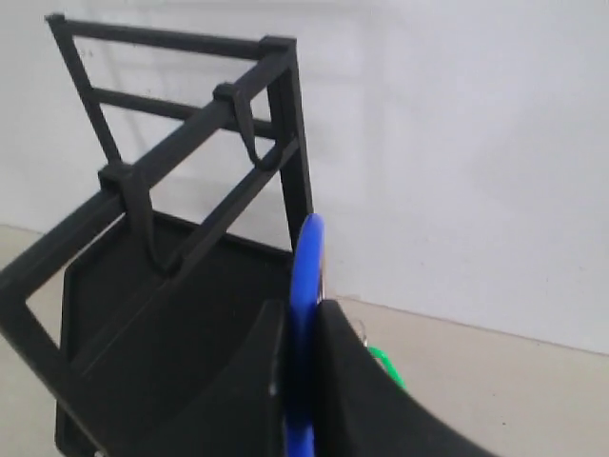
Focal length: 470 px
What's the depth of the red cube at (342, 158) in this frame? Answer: I can't find the red cube in this picture.
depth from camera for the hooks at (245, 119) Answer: About 261 mm.
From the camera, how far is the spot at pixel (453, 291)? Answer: Approximately 547 mm.
